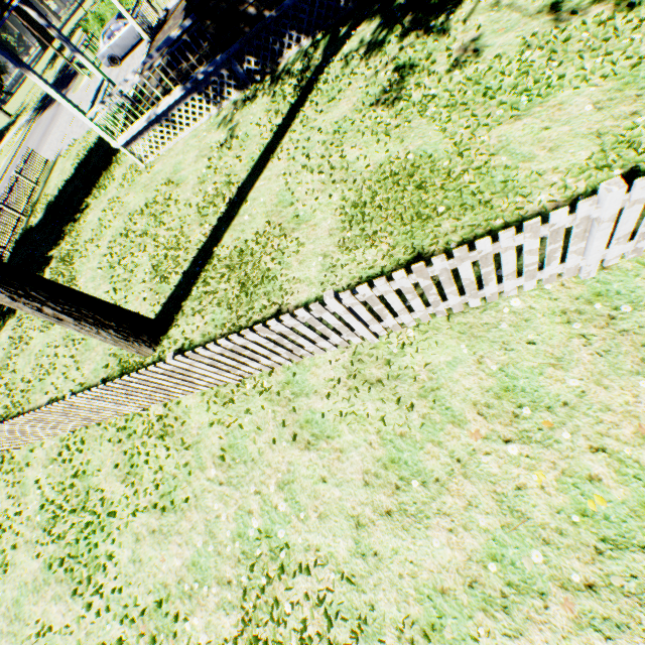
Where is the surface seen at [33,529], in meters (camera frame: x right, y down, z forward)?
(-6.12, 4.39, 6.84)

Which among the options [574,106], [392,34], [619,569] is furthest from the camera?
[392,34]

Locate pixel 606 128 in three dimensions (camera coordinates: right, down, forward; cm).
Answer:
(359, -246, 409)

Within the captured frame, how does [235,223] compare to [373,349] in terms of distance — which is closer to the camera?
[373,349]

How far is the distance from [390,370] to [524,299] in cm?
180

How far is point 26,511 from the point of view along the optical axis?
284 inches

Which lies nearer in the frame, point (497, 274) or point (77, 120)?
point (497, 274)

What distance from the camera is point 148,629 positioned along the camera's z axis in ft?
15.1

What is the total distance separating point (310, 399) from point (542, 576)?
3035 mm

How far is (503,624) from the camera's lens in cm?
287

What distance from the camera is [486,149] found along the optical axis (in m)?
4.75

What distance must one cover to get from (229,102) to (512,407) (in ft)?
38.1

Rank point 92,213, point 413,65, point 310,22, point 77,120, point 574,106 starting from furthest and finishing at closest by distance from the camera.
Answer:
1. point 77,120
2. point 92,213
3. point 310,22
4. point 413,65
5. point 574,106

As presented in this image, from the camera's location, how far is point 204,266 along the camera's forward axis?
7434 mm

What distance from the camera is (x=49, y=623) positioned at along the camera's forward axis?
5.59 meters

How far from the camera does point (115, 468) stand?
20.4ft

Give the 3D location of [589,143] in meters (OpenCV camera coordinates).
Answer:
(3.41, -2.29, 4.12)

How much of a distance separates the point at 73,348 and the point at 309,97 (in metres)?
9.29

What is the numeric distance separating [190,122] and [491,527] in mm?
12996

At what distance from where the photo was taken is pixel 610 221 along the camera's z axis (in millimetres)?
2764

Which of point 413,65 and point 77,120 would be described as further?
point 77,120

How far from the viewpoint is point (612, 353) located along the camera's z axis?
3.21m

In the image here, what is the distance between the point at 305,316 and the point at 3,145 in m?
57.0
